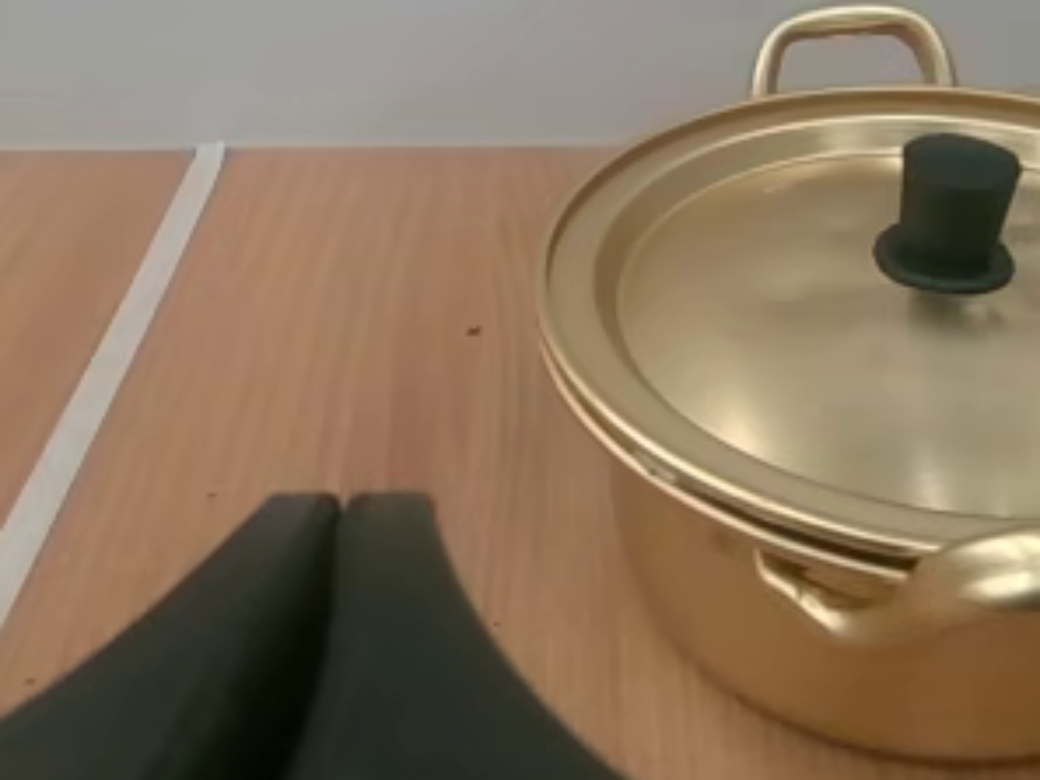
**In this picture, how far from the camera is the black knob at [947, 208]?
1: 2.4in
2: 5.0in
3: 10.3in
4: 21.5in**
3

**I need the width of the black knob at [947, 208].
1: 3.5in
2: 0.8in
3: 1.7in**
2

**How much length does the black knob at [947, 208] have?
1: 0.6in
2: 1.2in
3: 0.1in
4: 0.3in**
2

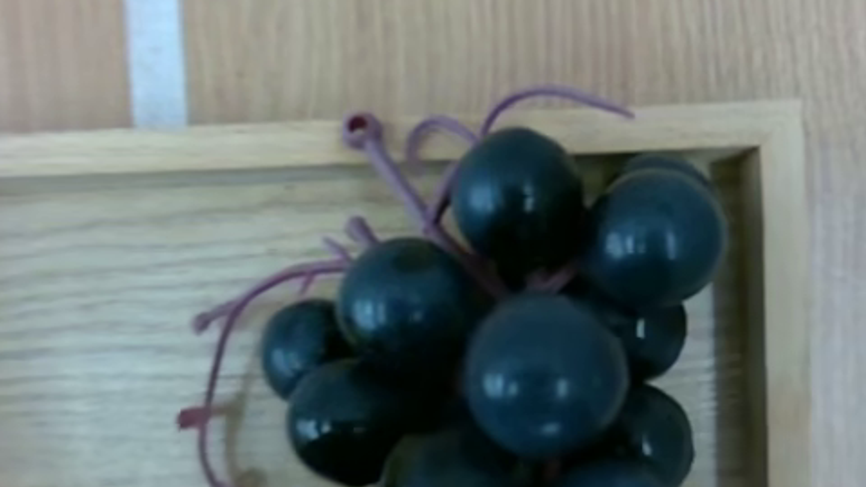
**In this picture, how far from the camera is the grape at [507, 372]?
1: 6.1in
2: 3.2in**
2

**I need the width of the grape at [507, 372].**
0.8in

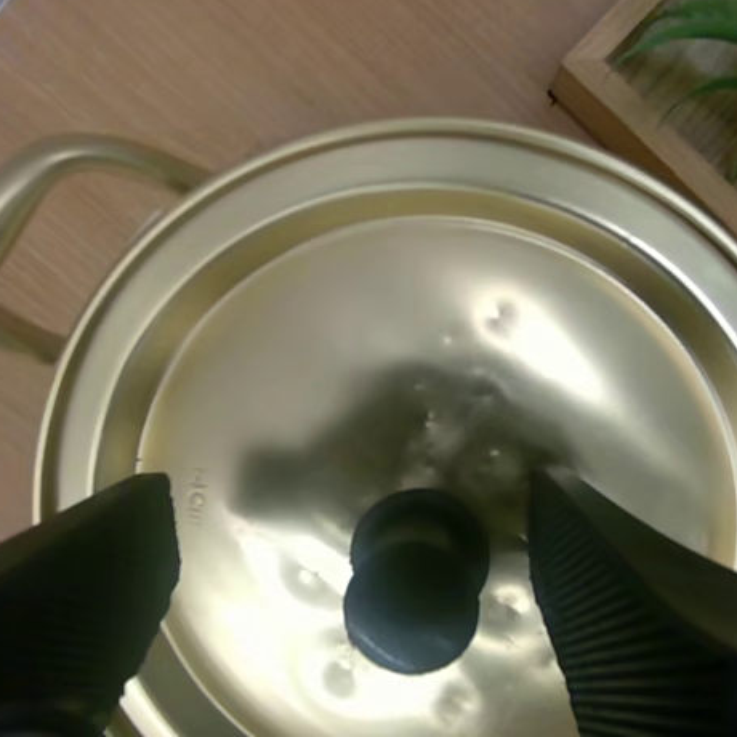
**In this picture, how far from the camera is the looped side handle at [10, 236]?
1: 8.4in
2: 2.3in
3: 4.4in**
3

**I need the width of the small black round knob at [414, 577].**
0.9in

